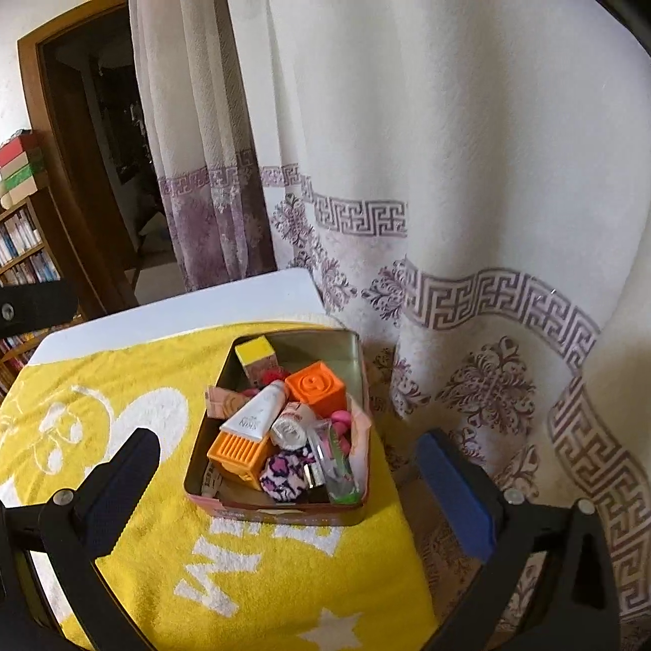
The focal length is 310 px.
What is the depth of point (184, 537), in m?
0.273
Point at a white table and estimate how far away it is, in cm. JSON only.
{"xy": [194, 308], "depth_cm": 64.3}
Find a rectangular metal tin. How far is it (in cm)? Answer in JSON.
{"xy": [244, 506], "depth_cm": 25.1}
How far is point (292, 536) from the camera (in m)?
0.264
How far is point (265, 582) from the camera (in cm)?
22.8
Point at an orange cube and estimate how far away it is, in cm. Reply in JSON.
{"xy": [319, 388], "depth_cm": 34.5}
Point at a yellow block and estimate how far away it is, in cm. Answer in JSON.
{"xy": [254, 351], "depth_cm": 41.0}
